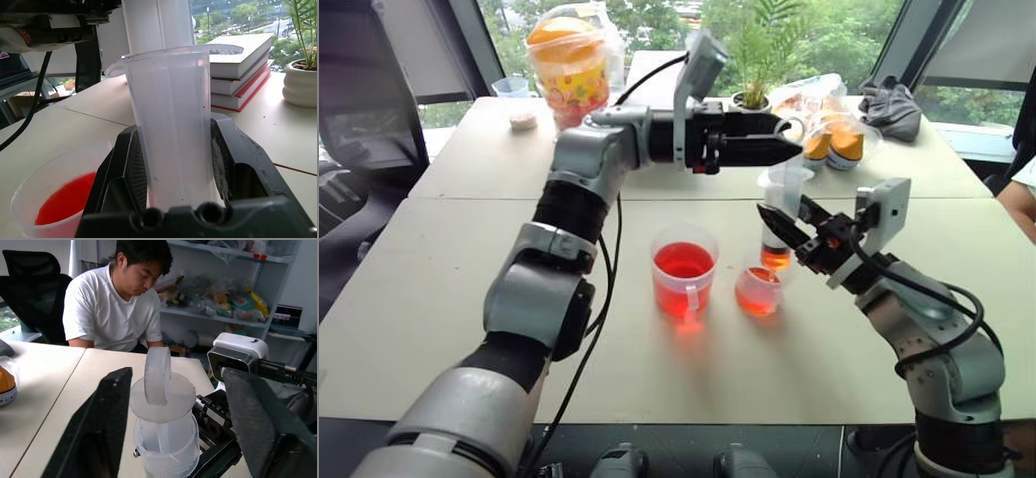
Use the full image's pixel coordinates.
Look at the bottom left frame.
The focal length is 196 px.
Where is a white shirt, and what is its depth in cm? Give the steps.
Pixel: (115, 305)
Opposite edges: (64, 303), (159, 312)
Apparent size = sqrt((159 - 64)**2 + (312 - 303)**2) = 95 px
Physical size ~ 44.6 cm
Depth = focal length * physical size / apparent size = 196 * 44.6 / 95 = 92.0 cm
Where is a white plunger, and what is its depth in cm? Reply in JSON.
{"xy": [157, 377], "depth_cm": 9.3}
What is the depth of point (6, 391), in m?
0.355
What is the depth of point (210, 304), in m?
1.549
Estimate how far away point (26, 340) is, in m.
0.997
